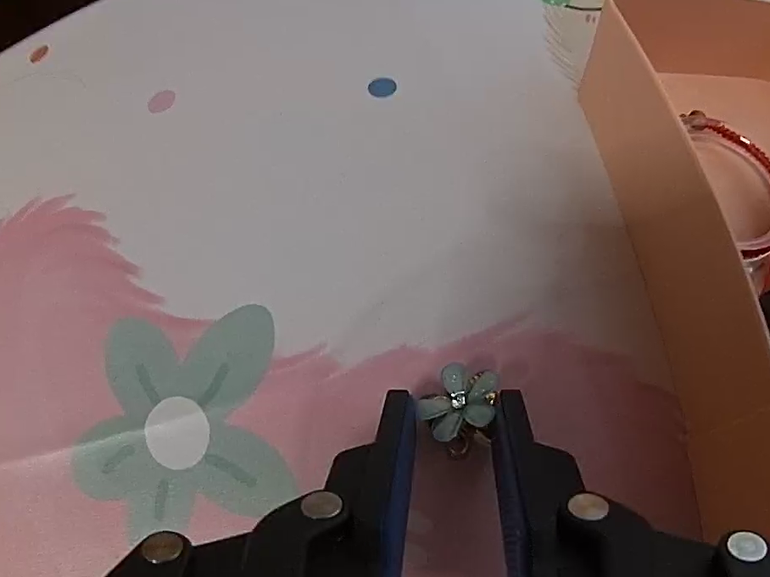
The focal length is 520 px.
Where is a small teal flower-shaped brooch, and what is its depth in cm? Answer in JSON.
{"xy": [458, 414], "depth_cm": 12.6}
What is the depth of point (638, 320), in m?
0.15
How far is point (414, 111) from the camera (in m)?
0.18
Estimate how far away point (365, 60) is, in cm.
18.9
